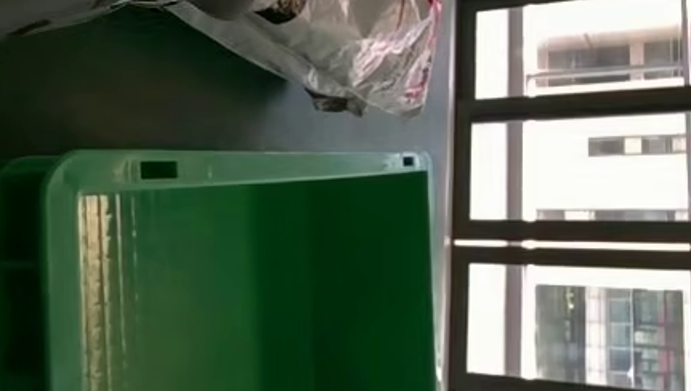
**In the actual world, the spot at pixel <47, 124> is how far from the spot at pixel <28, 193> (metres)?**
Estimated: 0.149 m.

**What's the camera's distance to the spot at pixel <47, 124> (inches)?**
14.9 in.

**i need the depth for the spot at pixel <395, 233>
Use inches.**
Somewhere near 23.0 in.

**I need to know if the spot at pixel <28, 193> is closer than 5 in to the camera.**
No

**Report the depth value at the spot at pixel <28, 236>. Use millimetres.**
I'd say 245 mm.

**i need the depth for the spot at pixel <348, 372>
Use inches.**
Looks like 24.2 in.

